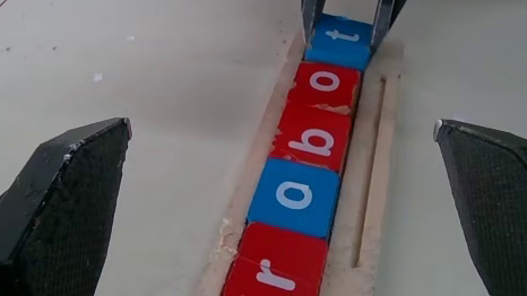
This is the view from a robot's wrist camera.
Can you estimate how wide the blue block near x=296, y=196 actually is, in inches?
1.2 in.
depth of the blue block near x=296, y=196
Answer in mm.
178 mm.
